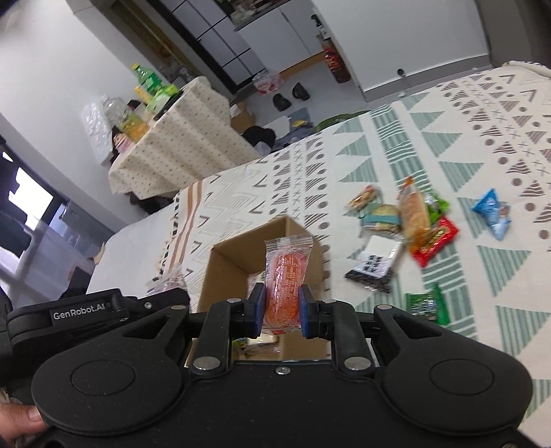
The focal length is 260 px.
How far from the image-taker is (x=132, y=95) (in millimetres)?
1369

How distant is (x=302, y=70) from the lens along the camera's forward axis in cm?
227.4

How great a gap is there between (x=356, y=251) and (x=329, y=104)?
152.6 centimetres

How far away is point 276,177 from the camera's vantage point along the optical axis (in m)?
0.609

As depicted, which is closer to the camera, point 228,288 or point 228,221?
point 228,288

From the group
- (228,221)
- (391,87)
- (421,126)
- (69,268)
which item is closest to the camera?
(421,126)

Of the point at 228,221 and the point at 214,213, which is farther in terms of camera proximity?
the point at 214,213

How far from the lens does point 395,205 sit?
0.361 meters

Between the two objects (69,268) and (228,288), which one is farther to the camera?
(69,268)

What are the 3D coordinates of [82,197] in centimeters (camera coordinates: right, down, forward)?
(-134.9, -19.8, 134.4)

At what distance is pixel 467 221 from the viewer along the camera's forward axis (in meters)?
0.283

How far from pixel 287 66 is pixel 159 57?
1.677 metres

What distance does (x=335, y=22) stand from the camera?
102.2 cm

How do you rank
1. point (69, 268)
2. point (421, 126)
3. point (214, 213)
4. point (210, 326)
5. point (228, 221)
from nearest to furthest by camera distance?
point (210, 326) < point (421, 126) < point (228, 221) < point (214, 213) < point (69, 268)

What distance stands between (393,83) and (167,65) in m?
2.702

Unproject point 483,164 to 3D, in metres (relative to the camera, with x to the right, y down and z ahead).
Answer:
(0.316, -0.098, 0.303)

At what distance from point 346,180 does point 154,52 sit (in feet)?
11.005

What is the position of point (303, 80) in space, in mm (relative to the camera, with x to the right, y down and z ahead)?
(198, -1351, 2091)

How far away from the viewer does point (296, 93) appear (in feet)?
5.962

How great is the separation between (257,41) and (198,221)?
2308 mm

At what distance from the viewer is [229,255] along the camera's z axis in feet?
1.364

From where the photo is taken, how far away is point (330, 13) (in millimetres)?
979

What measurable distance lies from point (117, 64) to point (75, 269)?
2.054 metres
